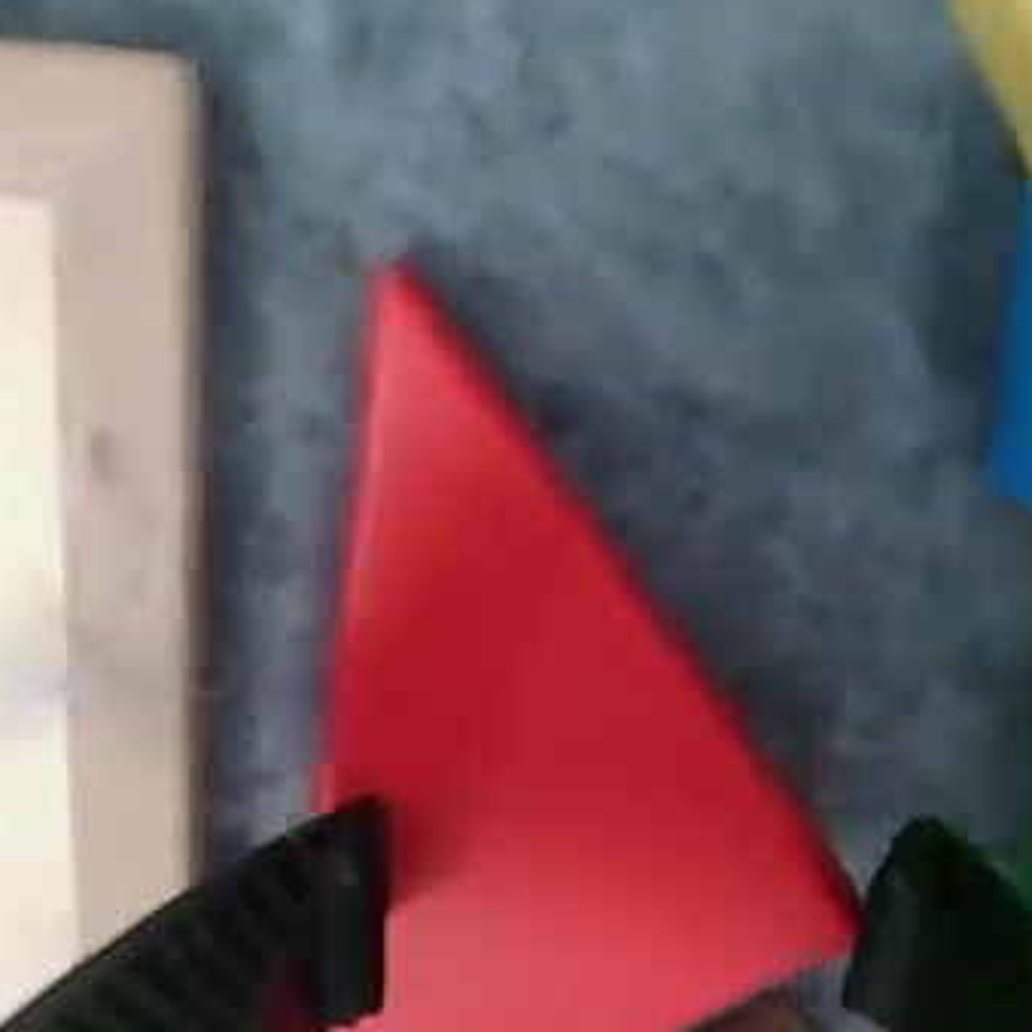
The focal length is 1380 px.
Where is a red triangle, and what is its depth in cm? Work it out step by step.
Pixel: (509, 771)
Opposite edges: (326, 738), (781, 779)
Size in pixels = √((781 - 326)² + (779 - 738)²) = 457 px
Physical size ≈ 3.8 cm
Depth = focal length · physical size / size in pixels = 1380 · 3.8 / 457 = 11.5 cm
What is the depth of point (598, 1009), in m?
0.12
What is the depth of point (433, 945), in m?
0.12
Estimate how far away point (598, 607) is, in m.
0.11
